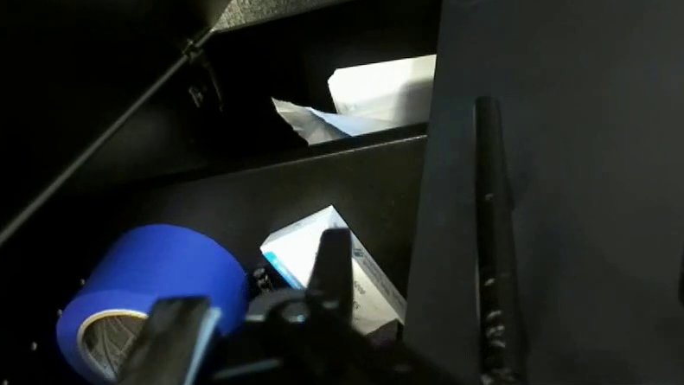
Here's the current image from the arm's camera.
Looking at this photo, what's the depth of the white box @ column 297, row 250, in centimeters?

Approximately 44.7 centimeters.

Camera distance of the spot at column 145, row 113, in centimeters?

It's about 63.9 centimeters away.

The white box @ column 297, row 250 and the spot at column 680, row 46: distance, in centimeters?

Straight line: 27.2 centimeters.

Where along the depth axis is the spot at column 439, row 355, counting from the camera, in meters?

Maybe 0.211 meters.

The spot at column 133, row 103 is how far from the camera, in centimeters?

Depth: 62.4 centimeters.

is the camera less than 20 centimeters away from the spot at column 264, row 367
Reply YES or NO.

YES

